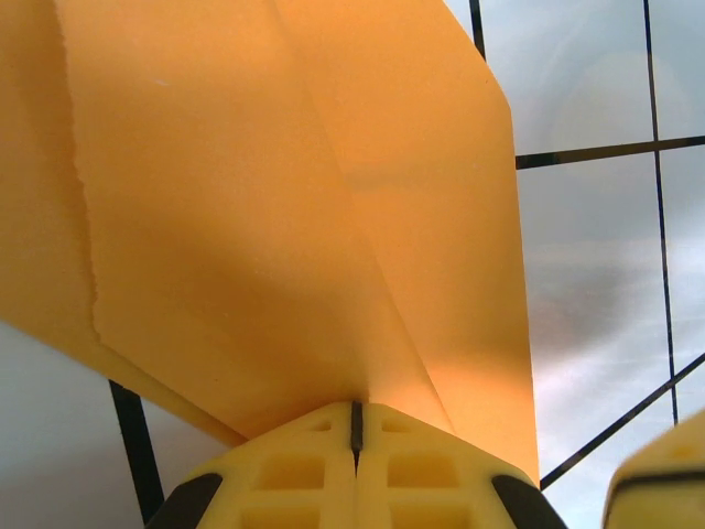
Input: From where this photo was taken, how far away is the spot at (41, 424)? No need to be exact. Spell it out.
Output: sixty-seven millimetres
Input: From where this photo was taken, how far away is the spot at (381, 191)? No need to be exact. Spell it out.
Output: ninety-nine millimetres
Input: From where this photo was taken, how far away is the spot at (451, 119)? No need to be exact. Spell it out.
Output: one hundred ten millimetres
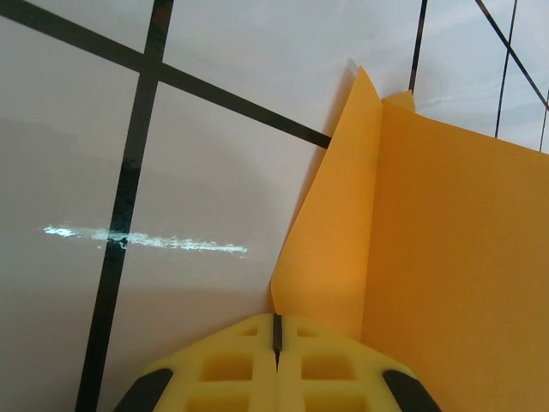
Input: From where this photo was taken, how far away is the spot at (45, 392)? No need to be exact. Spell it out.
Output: sixty-two millimetres
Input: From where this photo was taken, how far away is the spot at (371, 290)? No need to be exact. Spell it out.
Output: one hundred sixteen millimetres
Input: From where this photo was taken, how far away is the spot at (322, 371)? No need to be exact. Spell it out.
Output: seventy-three millimetres
